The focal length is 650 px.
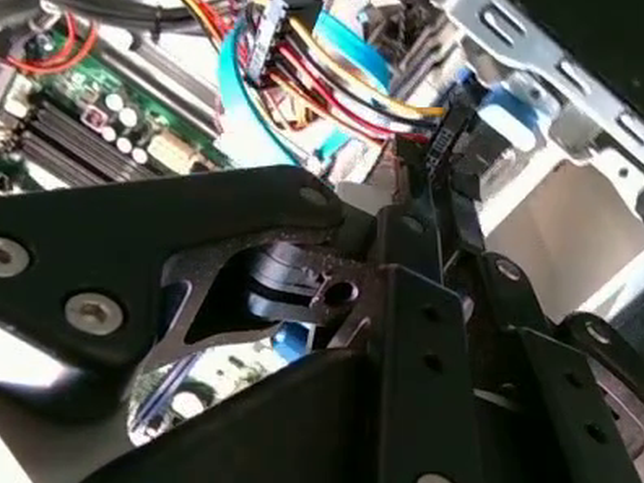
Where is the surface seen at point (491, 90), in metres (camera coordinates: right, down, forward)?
(0.047, -0.042, 0.175)

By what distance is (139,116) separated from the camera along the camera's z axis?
1.134 ft

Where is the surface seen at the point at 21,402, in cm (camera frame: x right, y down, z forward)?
(-3.2, 1.7, 7.2)

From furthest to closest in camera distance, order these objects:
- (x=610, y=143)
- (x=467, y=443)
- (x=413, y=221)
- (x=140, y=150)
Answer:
(x=140, y=150)
(x=610, y=143)
(x=413, y=221)
(x=467, y=443)

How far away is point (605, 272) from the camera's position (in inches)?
8.21

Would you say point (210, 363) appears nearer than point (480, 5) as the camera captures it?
No

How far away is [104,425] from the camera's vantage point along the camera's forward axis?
0.243 ft

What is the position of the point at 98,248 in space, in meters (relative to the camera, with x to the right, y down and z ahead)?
(-0.027, 0.001, 0.082)

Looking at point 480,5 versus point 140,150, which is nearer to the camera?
point 480,5

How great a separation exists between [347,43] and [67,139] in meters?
0.199

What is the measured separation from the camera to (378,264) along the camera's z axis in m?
0.107

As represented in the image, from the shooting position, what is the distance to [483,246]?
13.2cm

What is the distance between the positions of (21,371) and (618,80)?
0.473 ft

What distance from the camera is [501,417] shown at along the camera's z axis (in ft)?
0.290

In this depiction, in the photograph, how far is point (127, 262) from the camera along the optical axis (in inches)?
3.21

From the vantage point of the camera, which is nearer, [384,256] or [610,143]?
[384,256]

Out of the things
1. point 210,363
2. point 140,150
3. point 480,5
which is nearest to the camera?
point 480,5

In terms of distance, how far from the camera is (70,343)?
6.9 centimetres

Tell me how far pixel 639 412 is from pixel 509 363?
2.5 cm

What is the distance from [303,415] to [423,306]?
2.6 centimetres

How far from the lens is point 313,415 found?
0.077m

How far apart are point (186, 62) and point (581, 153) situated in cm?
22.7

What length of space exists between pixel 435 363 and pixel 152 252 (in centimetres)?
3.9
